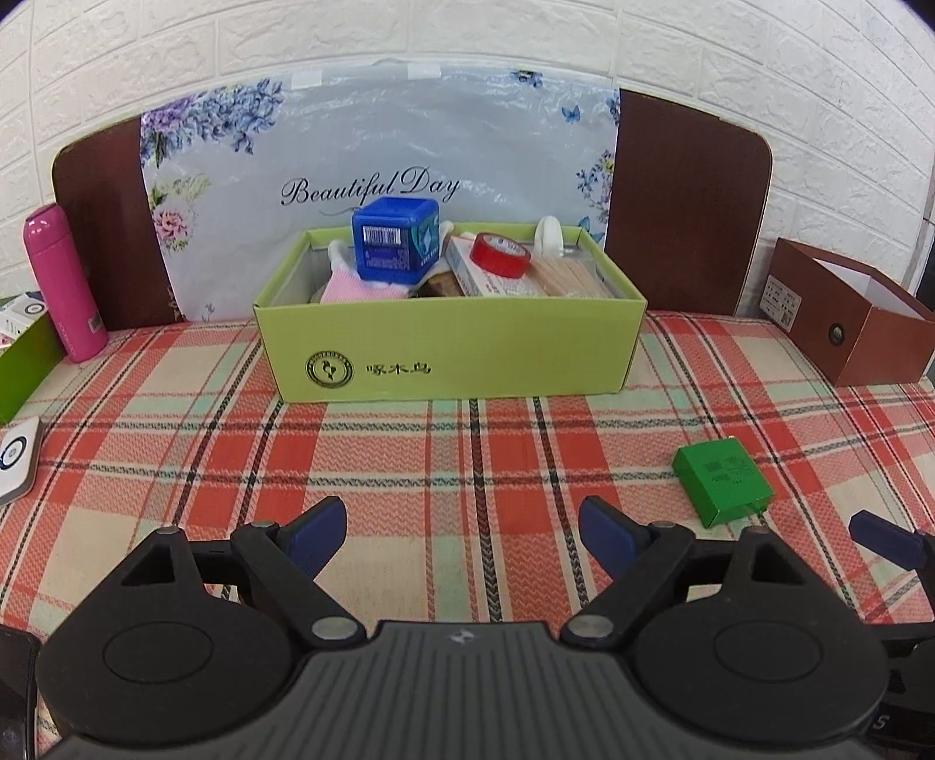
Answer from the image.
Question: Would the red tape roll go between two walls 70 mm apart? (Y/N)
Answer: Y

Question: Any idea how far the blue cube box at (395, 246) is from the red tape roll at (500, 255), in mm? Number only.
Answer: 80

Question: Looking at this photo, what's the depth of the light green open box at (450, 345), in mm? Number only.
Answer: 301

